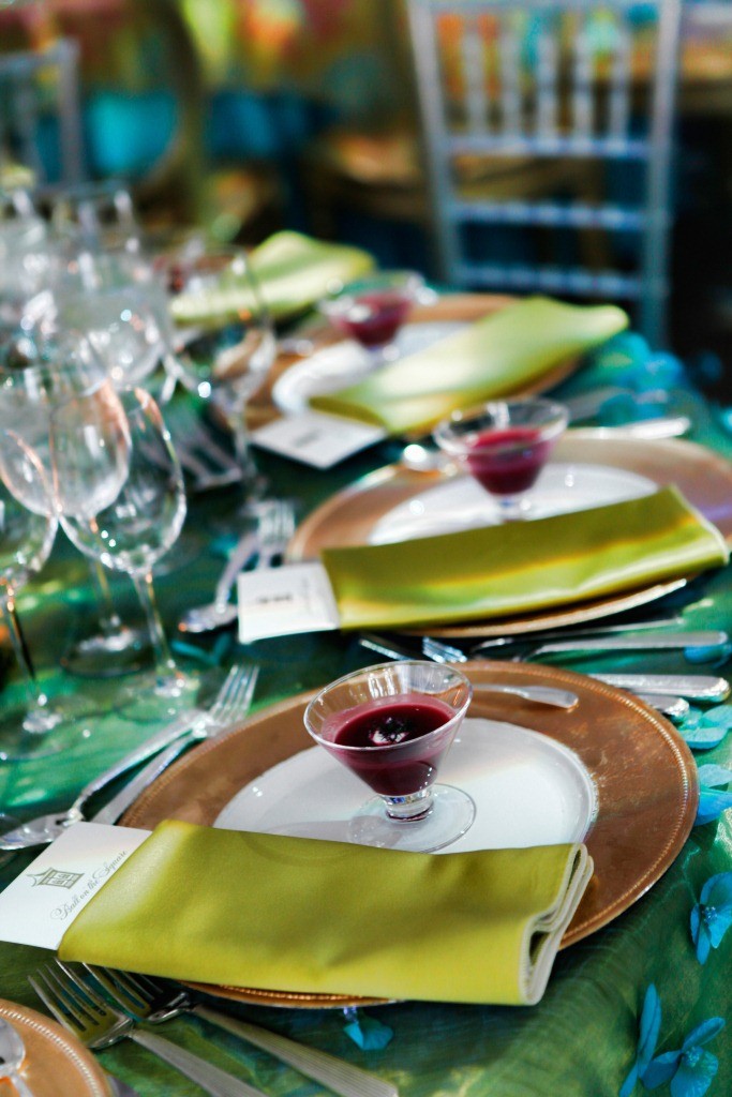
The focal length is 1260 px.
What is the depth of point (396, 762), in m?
0.789
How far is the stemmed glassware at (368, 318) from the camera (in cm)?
161.3
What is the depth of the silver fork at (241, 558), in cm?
120.1
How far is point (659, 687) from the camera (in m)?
0.865
